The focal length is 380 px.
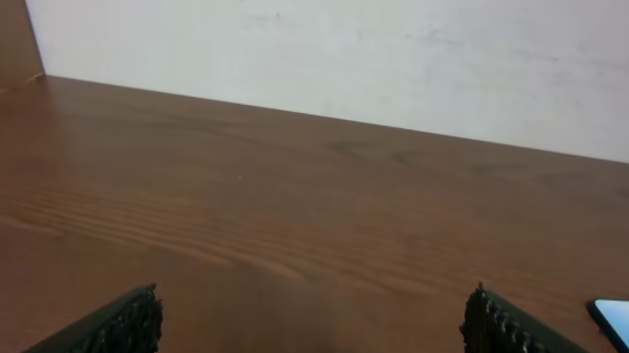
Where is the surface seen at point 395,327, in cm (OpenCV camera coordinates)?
(6.1, 11.5, 28.8)

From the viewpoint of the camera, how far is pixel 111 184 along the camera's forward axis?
0.41 metres

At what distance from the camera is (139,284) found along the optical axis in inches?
11.71

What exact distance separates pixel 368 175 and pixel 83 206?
314 millimetres

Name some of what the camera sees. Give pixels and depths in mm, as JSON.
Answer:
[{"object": "white wall", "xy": [407, 46], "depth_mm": 549}]

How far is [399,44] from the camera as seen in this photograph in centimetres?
55.0

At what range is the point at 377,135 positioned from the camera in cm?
58.4

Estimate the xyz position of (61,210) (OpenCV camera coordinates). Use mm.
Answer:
(-243, 32, 362)

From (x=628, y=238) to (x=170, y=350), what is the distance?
1.575 ft

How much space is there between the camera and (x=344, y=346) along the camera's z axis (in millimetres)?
270

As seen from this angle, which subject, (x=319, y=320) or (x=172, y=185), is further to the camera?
(x=172, y=185)

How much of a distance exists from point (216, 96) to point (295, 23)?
0.18 meters

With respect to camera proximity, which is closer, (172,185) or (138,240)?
(138,240)

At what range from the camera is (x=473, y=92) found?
0.57 meters

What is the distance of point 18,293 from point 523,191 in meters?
0.53

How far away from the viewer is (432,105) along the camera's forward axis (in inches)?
23.22

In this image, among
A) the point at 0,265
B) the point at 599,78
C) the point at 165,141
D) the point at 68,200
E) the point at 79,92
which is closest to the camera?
the point at 0,265

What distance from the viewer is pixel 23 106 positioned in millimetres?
544
